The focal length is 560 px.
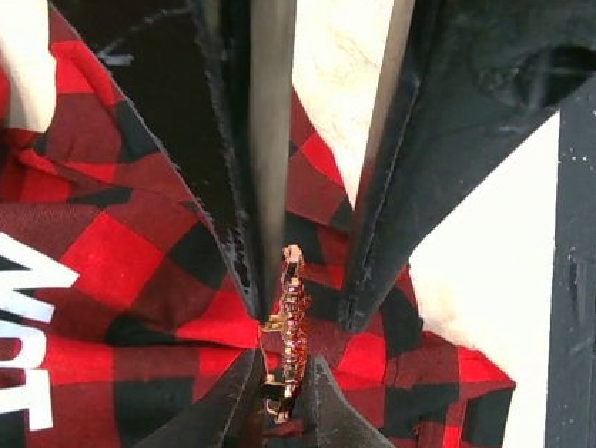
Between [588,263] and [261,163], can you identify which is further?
[588,263]

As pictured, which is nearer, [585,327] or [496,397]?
[496,397]

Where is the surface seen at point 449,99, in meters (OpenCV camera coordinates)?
(0.017, -0.014, 0.062)

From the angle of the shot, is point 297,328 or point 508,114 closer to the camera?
point 508,114

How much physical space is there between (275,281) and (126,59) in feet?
0.193

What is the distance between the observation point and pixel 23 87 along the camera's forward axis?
30.9 cm

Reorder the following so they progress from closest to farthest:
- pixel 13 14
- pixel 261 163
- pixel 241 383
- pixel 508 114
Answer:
1. pixel 508 114
2. pixel 261 163
3. pixel 241 383
4. pixel 13 14

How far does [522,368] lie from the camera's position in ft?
1.038

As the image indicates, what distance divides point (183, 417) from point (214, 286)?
19.3 cm

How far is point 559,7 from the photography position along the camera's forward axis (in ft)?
0.159

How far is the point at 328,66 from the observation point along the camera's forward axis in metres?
0.314

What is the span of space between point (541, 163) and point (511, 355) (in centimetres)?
11.2

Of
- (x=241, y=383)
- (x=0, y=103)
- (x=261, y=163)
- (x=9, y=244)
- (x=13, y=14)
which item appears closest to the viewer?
(x=261, y=163)

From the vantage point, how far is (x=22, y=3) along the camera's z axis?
0.310 m

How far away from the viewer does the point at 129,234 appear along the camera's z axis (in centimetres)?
25.3

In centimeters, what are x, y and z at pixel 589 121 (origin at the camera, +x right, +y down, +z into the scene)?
(17.0, -5.9, 32.4)

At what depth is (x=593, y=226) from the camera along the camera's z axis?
0.322 m

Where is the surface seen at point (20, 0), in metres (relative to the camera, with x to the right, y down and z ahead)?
(-0.148, -0.119, 0.310)

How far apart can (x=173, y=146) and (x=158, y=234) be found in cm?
19.1

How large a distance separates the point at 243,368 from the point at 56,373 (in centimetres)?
15.2

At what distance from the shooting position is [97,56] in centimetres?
6.4

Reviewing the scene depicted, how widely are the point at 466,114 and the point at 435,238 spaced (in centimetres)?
26.0

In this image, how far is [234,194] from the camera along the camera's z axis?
0.084 metres
